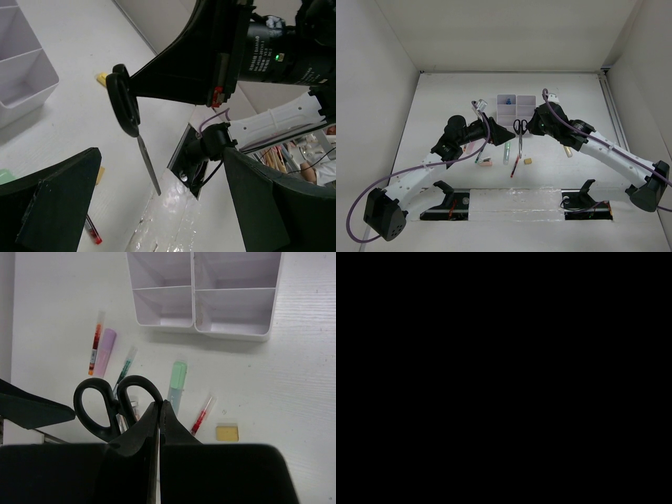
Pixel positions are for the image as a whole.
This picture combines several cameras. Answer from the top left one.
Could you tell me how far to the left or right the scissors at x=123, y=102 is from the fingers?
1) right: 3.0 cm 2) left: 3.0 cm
2
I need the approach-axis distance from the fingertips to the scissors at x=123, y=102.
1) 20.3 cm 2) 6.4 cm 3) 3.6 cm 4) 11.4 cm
3
